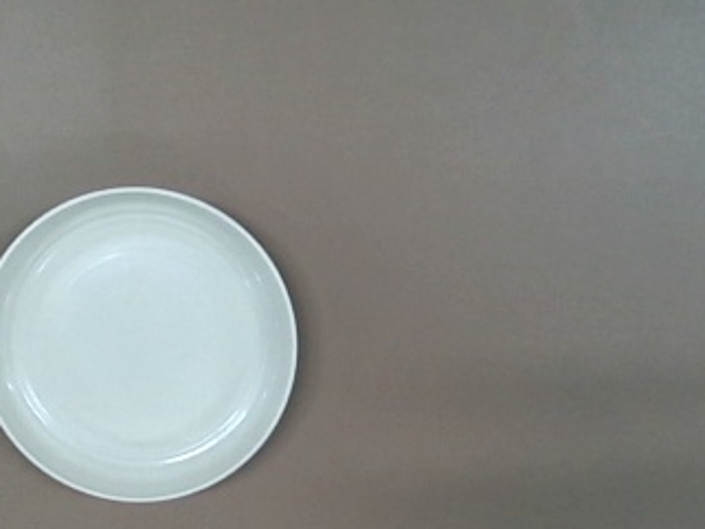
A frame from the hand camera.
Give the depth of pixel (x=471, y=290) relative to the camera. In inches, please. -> 22 inches.
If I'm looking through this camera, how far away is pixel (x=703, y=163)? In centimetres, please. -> 57 centimetres.
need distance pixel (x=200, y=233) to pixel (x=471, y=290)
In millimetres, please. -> 176 millimetres.
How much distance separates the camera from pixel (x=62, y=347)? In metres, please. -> 0.52 metres.
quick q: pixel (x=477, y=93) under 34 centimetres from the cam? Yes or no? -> No.
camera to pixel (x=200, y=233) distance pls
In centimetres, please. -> 52 centimetres.
